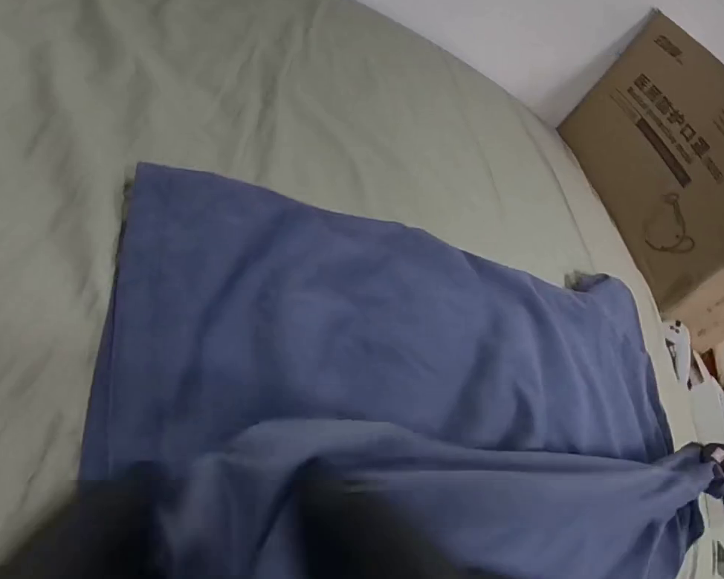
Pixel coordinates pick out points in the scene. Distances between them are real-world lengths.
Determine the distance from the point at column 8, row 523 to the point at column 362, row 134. 37.5 cm
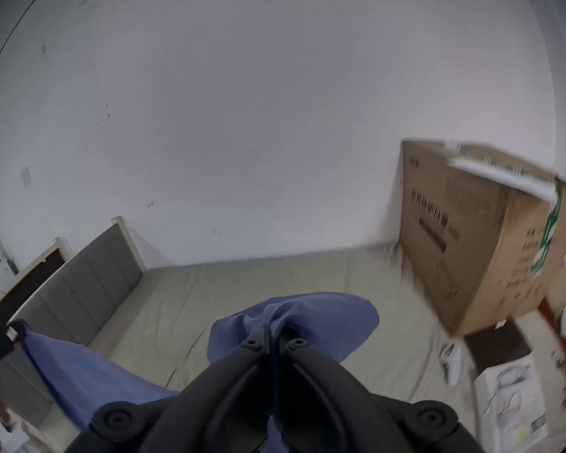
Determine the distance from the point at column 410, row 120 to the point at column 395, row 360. 93.2 cm
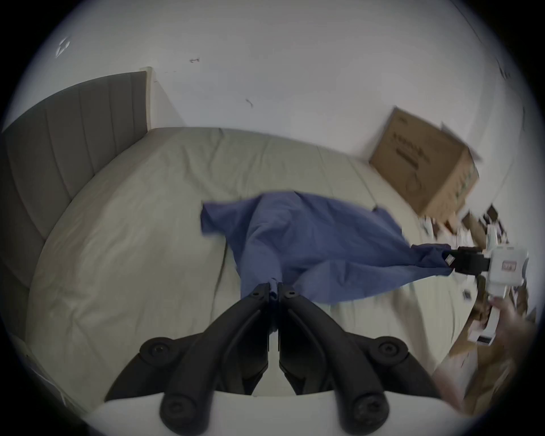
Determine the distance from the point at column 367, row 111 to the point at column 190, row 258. 119.3 cm
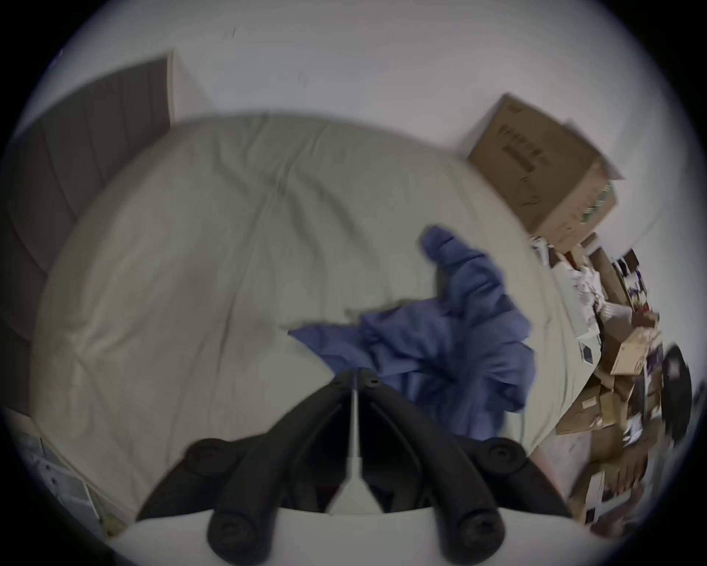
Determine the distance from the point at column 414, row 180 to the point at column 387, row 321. 39.2 cm
